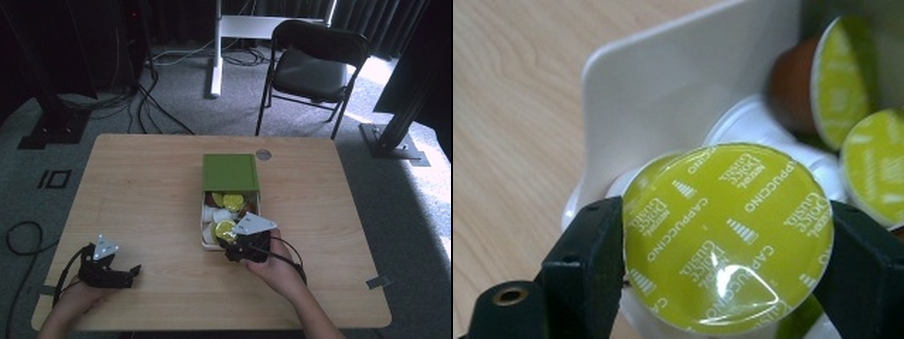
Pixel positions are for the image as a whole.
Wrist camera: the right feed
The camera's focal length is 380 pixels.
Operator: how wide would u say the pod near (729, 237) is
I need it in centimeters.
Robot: Maybe 5 centimeters.
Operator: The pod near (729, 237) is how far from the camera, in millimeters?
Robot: Close to 86 millimeters.
